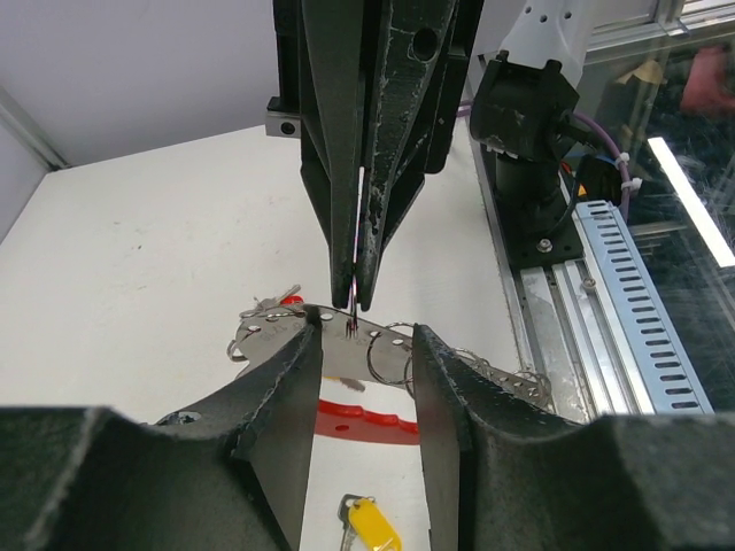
> Is the gap between the fingertips and the yellow-tagged key smaller than 20 centimetres?
1: Yes
2: No
2
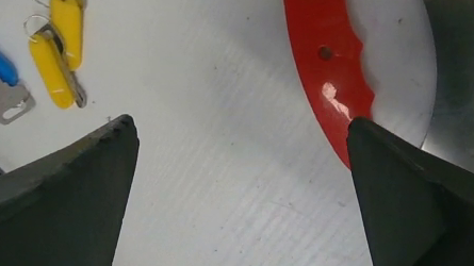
> Is the gap between the fingertips and the yellow tag at (x=45, y=52) smaller than 9 centimetres?
1: No
2: Yes
1
